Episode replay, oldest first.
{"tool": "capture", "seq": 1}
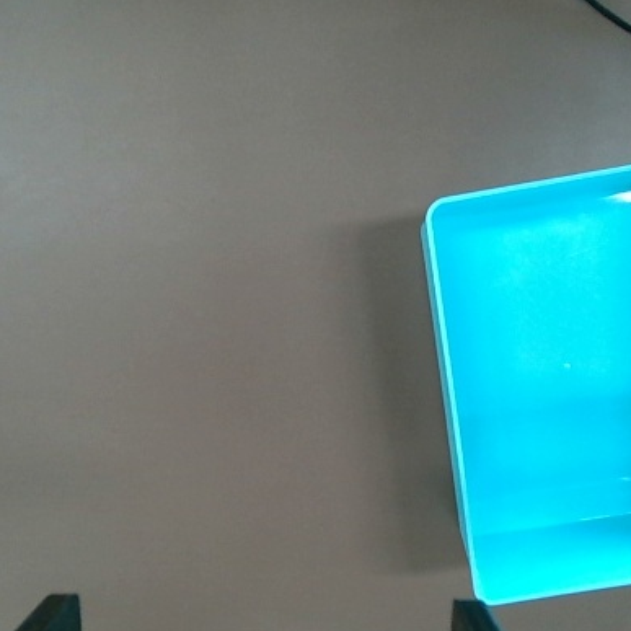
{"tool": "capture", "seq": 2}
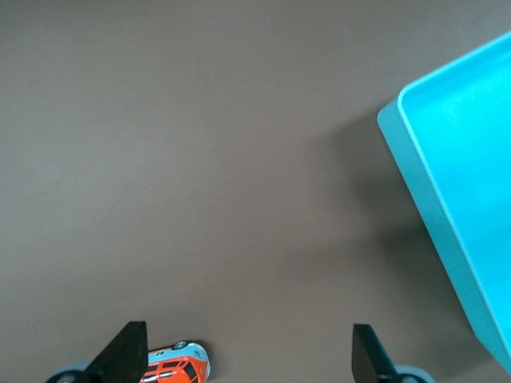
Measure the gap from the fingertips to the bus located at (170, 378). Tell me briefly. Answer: I'd put it at 0.260 m.
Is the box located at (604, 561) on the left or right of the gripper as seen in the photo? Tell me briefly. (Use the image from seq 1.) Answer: Hmm, right.
